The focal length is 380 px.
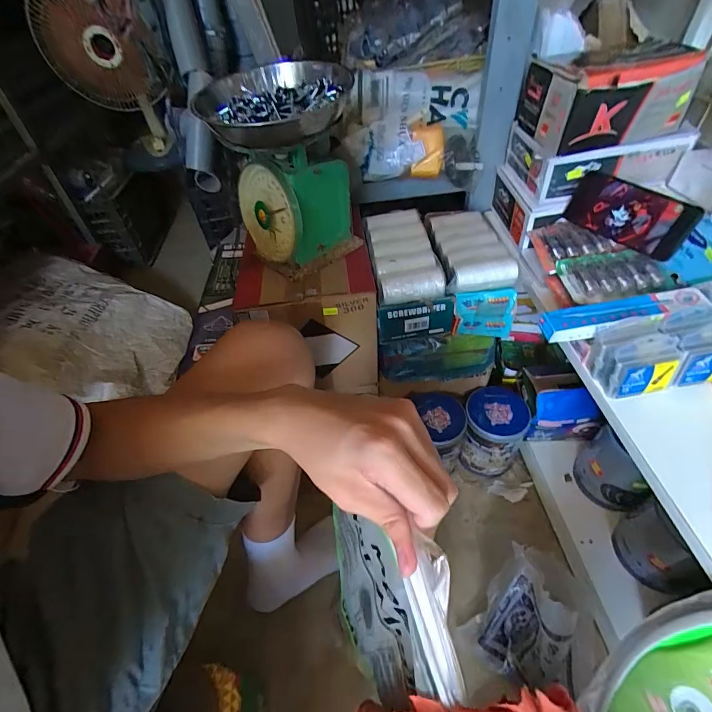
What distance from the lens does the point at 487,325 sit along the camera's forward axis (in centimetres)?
60.8

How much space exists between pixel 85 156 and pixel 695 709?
5.574 ft

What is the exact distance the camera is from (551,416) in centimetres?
67.6

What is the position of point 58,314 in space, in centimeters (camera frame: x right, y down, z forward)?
(-79.3, -11.0, 101.7)

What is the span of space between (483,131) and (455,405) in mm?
499

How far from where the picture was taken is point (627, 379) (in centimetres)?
44.8

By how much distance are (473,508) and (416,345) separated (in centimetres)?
36.0

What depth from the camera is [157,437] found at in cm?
31.3

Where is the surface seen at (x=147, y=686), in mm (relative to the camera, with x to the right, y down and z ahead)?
(-188, 298, 344)

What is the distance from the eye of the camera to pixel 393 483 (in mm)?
212

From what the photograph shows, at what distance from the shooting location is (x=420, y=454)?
227 mm

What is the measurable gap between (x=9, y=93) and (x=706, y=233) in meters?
1.640

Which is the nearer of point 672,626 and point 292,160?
point 672,626

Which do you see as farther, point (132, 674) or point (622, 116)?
point (622, 116)

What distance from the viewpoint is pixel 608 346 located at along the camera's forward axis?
1.528ft

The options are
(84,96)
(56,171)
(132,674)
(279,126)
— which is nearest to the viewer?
(132,674)

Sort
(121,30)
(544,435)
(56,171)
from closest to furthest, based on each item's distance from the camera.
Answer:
1. (121,30)
2. (544,435)
3. (56,171)

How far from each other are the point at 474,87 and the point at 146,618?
35.68 inches

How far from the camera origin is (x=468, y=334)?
63.3cm

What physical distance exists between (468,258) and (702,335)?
300 millimetres

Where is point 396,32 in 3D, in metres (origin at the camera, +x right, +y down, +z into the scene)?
(0.092, -0.738, 0.870)

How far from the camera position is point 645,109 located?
52.2cm
